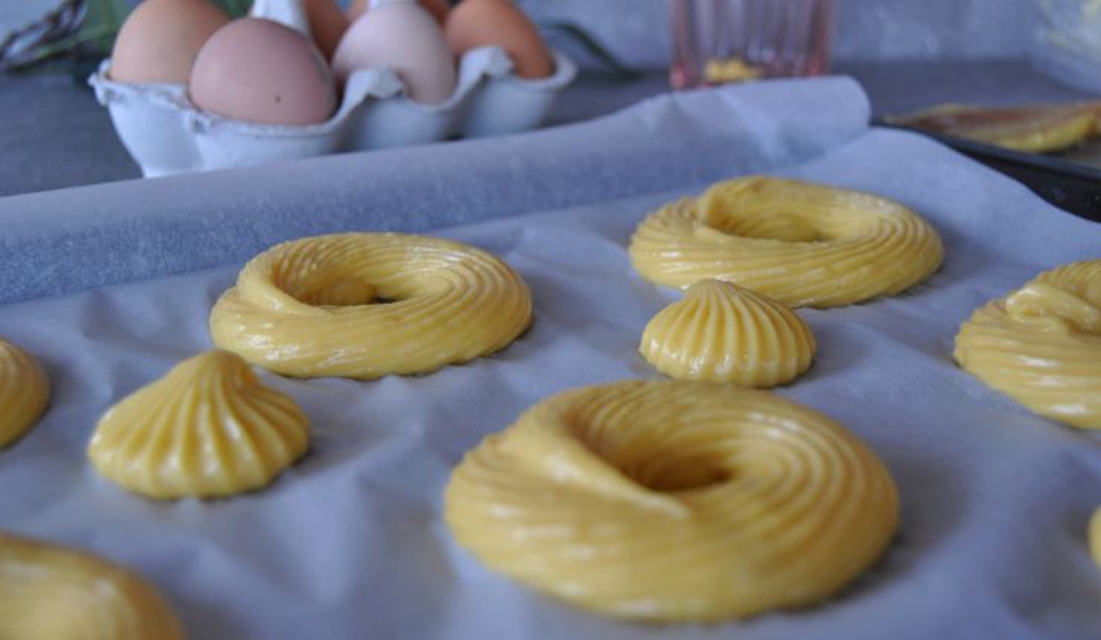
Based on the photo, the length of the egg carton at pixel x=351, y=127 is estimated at 13.5 cm.
